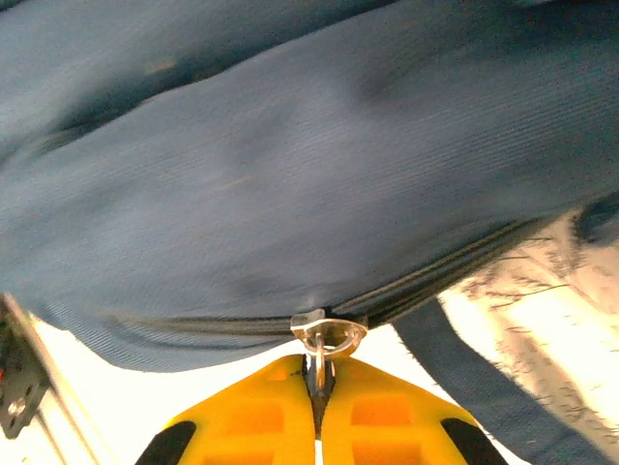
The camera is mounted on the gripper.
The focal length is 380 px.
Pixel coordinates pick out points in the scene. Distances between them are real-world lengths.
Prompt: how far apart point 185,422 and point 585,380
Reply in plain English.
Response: The segment joining point 185,422 and point 585,380 has a length of 17.7 centimetres.

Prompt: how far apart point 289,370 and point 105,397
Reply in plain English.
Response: The segment joining point 289,370 and point 105,397 has a length of 30.3 centimetres.

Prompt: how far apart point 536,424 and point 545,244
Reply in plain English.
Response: The segment joining point 536,424 and point 545,244 has a length of 8.2 centimetres.

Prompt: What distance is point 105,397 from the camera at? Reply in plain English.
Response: From where the picture was taken, point 105,397 is about 31.1 centimetres away.

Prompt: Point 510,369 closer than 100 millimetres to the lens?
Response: no

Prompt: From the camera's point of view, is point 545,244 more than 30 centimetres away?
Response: no

